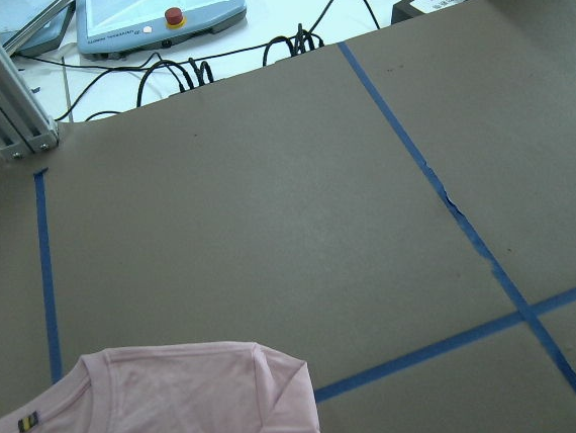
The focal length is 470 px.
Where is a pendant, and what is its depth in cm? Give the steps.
Pixel: (162, 19)
Endpoints: (76, 28), (227, 28)
Apparent span = 227 - 76 = 151 px
Actual span: about 26.9 cm
Depth = focal length * actual span / apparent span = 470 * 26.9 / 151 = 83.7 cm
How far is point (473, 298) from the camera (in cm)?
40.4
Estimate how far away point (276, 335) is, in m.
0.407
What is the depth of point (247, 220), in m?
0.475
